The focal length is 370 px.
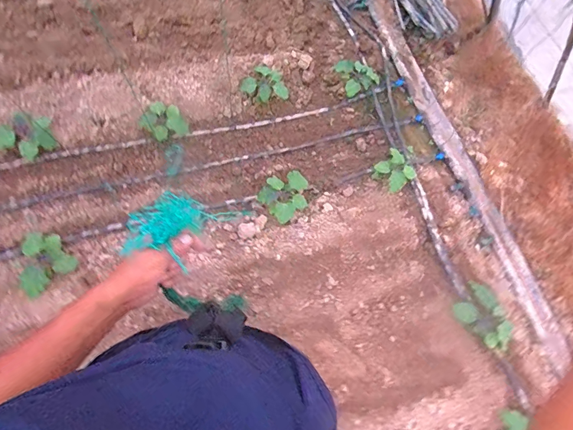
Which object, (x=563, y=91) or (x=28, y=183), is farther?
(x=563, y=91)

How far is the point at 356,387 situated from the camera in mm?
1451

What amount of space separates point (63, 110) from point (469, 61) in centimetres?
205.2

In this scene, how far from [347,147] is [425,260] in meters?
0.64

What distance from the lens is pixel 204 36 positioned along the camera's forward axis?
6.398 ft

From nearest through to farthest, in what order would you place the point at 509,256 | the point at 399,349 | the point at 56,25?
1. the point at 399,349
2. the point at 509,256
3. the point at 56,25

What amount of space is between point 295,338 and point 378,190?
743 millimetres

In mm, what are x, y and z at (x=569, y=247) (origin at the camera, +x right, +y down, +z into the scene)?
(1227, 140, 1629)

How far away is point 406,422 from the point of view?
1333 mm

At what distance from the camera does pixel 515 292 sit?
1605 millimetres

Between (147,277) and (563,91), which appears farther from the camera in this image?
(563,91)

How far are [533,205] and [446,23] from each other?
3.398 feet

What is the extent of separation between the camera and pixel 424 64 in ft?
6.58

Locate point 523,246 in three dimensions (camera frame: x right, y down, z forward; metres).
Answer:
(1.085, 0.145, 1.715)

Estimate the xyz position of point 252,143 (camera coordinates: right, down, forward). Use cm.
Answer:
(-16.3, -34.4, 177.2)

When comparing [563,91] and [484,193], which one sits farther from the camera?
[563,91]

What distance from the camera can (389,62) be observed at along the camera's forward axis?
1934mm

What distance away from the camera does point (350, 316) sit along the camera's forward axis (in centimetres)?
153.3

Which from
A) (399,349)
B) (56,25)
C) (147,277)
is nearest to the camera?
(147,277)

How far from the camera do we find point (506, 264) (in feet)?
5.42

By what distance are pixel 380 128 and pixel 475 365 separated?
3.670ft

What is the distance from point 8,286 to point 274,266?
108.3cm

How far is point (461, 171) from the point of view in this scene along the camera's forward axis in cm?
176.0
